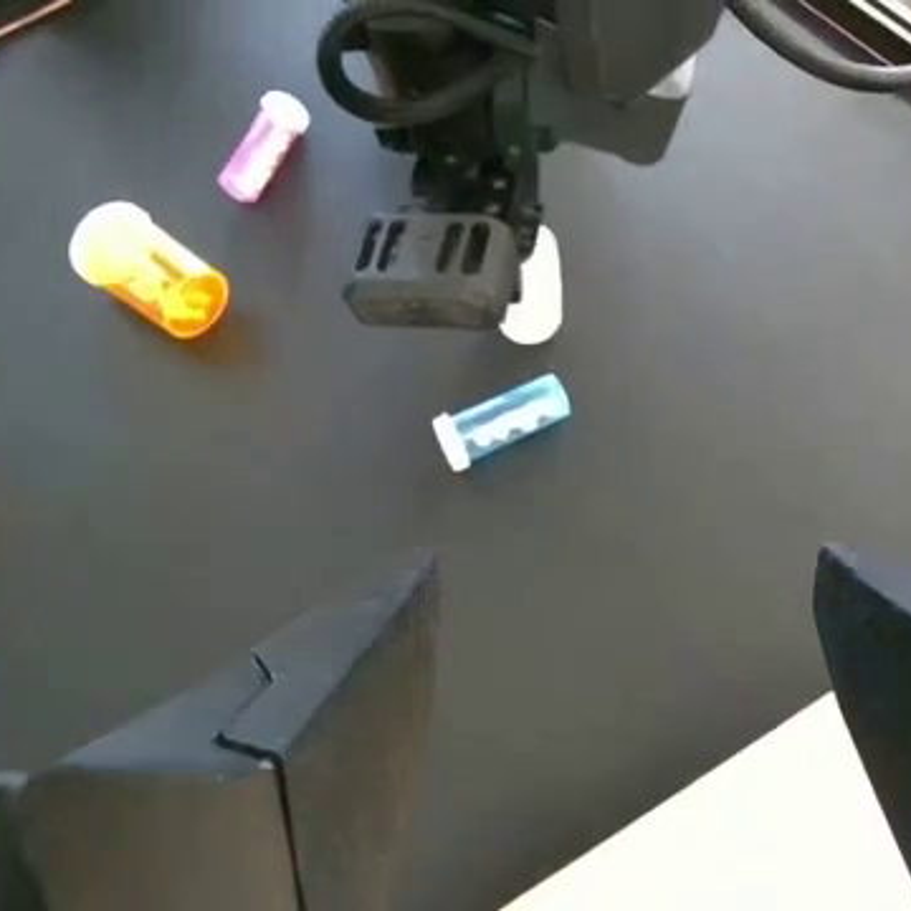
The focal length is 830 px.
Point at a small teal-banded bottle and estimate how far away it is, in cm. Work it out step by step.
Location: (477, 431)
Opposite edges: (441, 448), (563, 387)
Span in pixels = sqrt((563 - 441)^2 + (448 - 387)^2) = 136 px
Real span: about 6.4 cm
Distance from the camera = focal length * real span / span in pixels = 830 * 6.4 / 136 = 39.1 cm
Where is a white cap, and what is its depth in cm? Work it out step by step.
Location: (532, 325)
Opposite edges: (523, 345), (558, 248)
Span in pixels = sqrt((558 - 523)^2 + (345 - 248)^2) = 103 px
Real span: about 5.4 cm
Distance from the camera = focal length * real span / span in pixels = 830 * 5.4 / 103 = 43.5 cm
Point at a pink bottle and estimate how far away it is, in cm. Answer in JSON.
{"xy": [279, 127], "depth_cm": 47.1}
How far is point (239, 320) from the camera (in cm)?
43.6
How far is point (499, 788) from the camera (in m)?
0.34
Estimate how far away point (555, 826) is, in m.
0.33
